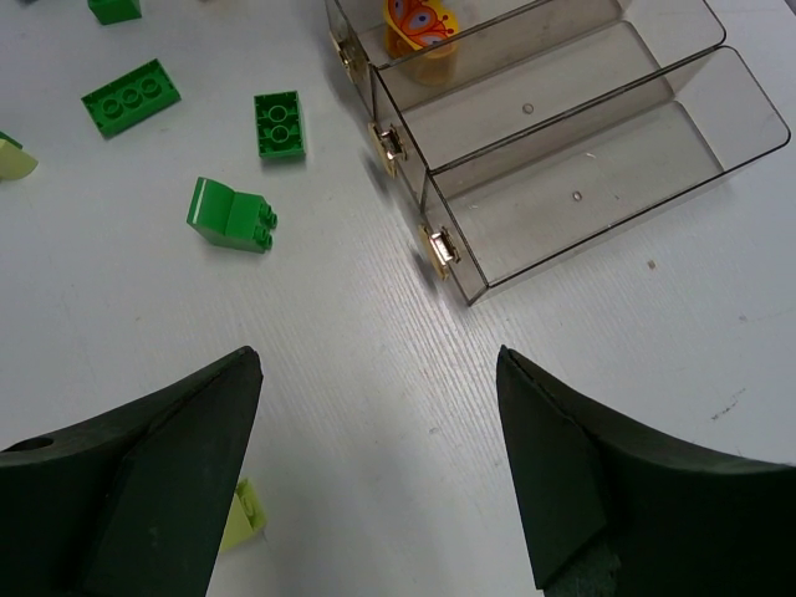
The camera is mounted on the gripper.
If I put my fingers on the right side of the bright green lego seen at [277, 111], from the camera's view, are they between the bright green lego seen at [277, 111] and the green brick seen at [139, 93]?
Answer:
no
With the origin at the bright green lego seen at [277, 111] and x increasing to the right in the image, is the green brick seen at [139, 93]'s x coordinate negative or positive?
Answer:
negative
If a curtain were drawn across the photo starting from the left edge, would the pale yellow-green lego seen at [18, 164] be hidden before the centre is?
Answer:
yes
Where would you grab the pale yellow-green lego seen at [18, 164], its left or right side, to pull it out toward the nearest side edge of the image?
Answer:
left
